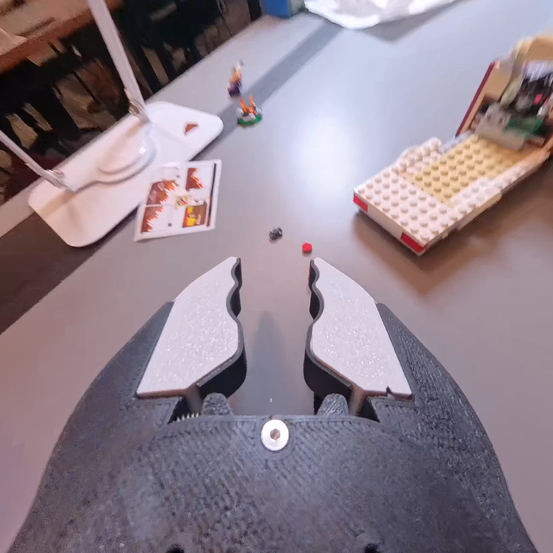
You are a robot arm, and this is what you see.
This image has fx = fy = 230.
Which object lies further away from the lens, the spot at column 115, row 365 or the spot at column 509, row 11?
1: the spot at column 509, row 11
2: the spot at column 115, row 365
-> 1
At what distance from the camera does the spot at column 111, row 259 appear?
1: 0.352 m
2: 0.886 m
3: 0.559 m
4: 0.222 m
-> 4
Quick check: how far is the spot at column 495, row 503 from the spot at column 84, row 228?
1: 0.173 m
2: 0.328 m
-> 2
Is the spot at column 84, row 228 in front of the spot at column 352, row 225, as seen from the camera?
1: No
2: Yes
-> 1
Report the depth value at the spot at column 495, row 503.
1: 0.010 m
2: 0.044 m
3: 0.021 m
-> 2
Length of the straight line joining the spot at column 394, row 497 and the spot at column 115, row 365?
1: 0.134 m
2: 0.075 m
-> 2
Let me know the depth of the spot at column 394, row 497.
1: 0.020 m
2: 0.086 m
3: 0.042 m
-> 3
